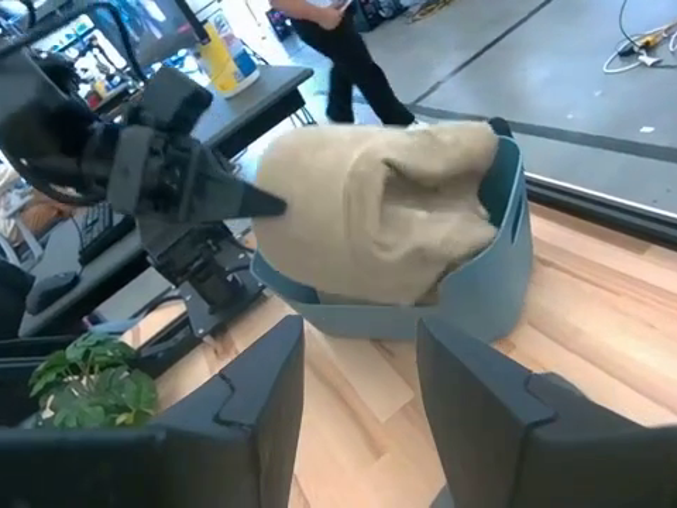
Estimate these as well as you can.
What's the forward offset of the tan hat near 395,205 from the fingertips along the tool axis? A rough figure will do. Use a full sentence.
Answer: The fingertips would draw even with the tan hat near 395,205 after a forward move of 11 in.
Left or right: which way must the jaws travel to line up with the tan hat near 395,205? Use a full sentence.
Answer: The tan hat near 395,205 is positioned to the gripper's right.
